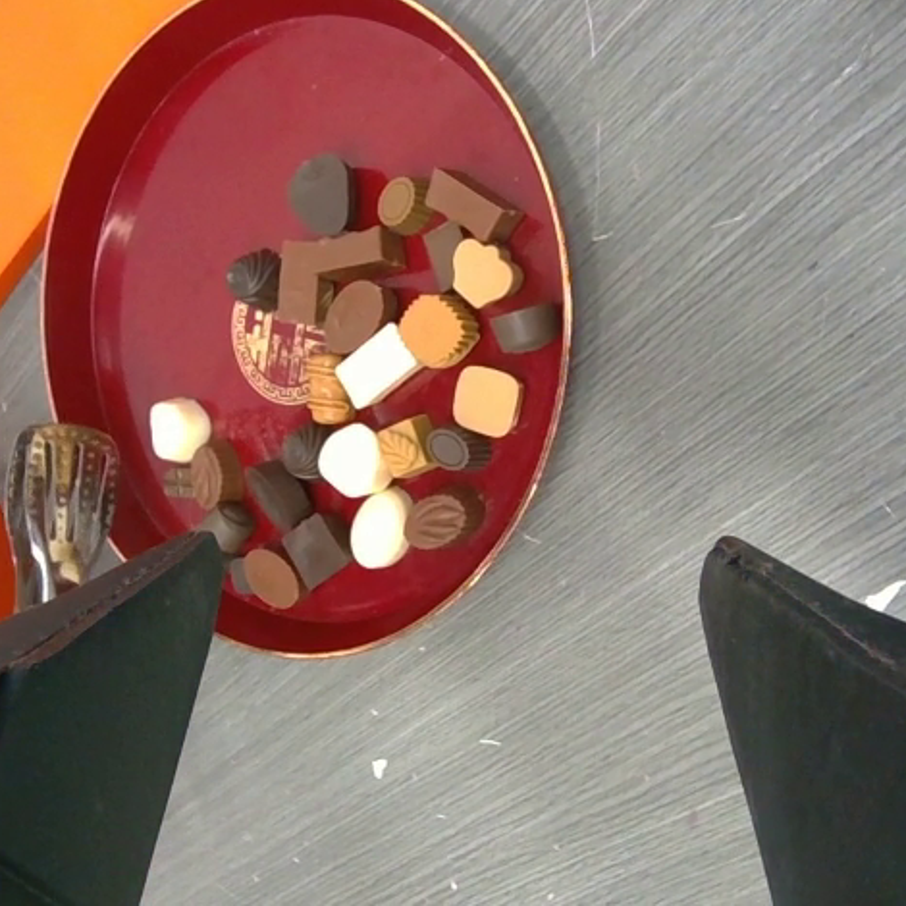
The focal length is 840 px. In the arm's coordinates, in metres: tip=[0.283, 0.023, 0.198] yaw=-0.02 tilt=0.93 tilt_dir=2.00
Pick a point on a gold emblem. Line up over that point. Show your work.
Gold emblem: at (272, 346)
Spot straight below the gripper: (708, 472)
Offset right in the image ≈ -0.204 m
Offset up in the image ≈ 0.052 m
Image right, in the arm's axes = (cos(yaw), sin(yaw)) = (cos(-0.02), sin(-0.02)) = (1.000, -0.020)
Image up, in the arm's axes = (-sin(yaw), cos(yaw)) = (0.020, 1.000)
Move = offset right × image right + offset up × image up = -0.204 × (1.000, -0.020) + 0.052 × (0.020, 1.000) = (-0.203, 0.056) m
Goal = tip + move = (0.283, 0.023) + (-0.203, 0.056) = (0.080, 0.079) m
Distance to move = √((-0.203)² + 0.056²) = 0.211 m
Lined up to begin with (within 0.02 m)? 0.211 ≥ 0.02, so no
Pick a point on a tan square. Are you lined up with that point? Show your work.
Tan square: at (488, 396)
Spot straight below the gripper: (708, 472)
Offset right in the image ≈ -0.084 m
Offset up in the image ≈ 0.028 m
Image right, in the arm's axes = (cos(yaw), sin(yaw)) = (cos(-0.02), sin(-0.02)) = (1.000, -0.020)
Image up, in the arm's axes = (-sin(yaw), cos(yaw)) = (0.020, 1.000)
Move = offset right × image right + offset up × image up = -0.084 × (1.000, -0.020) + 0.028 × (0.020, 1.000) = (-0.083, 0.030) m
Goal = tip + move = (0.283, 0.023) + (-0.083, 0.030) = (0.200, 0.053) m
Distance to move = √((-0.083)² + 0.030²) = 0.088 m
Lined up (within 0.02 m)? 0.088 ≥ 0.02, so no
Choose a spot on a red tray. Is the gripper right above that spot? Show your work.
Red tray: at (295, 68)
Spot straight below the gripper: (708, 472)
Offset right in the image ≈ -0.186 m
Offset up in the image ≈ 0.177 m
Image right, in the arm's axes = (cos(yaw), sin(yaw)) = (cos(-0.02), sin(-0.02)) = (1.000, -0.020)
Image up, in the arm's axes = (-sin(yaw), cos(yaw)) = (0.020, 1.000)
Move = offset right × image right + offset up × image up = -0.186 × (1.000, -0.020) + 0.177 × (0.020, 1.000) = (-0.182, 0.181) m
Goal = tip + move = (0.283, 0.023) + (-0.182, 0.181) = (0.101, 0.204) m
Distance to move = √((-0.182)² + 0.181²) = 0.257 m
Lined up (within 0.02 m)? 0.257 ≥ 0.02, so no
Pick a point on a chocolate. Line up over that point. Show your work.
Chocolate: at (278, 492)
Spot straight below the gripper: (708, 472)
Offset right in the image ≈ -0.189 m
Offset up in the image ≈ -0.016 m
Image right, in the arm's axes = (cos(yaw), sin(yaw)) = (cos(-0.02), sin(-0.02)) = (1.000, -0.020)
Image up, in the arm's axes = (-sin(yaw), cos(yaw)) = (0.020, 1.000)
Move = offset right × image right + offset up × image up = -0.189 × (1.000, -0.020) + (-0.016) × (0.020, 1.000) = (-0.189, -0.012) m
Goal = tip + move = (0.283, 0.023) + (-0.189, -0.012) = (0.094, 0.011) m
Distance to move = √((-0.189)² + (-0.012)²) = 0.189 m
Lined up to begin with (within 0.02 m)? 0.189 ≥ 0.02, so no
